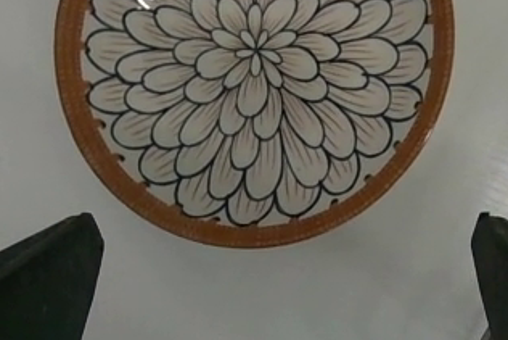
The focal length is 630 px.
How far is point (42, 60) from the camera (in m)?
0.369
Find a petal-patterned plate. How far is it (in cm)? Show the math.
Location: (253, 28)
Endpoints: (57, 40), (452, 40)
Apparent size = 452 - 57 = 395 px
Real size ~ 20.4 cm
Distance from the camera = focal length * real size / apparent size = 630 * 20.4 / 395 = 32.5 cm
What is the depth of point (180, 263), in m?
0.352
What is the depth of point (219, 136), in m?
0.341
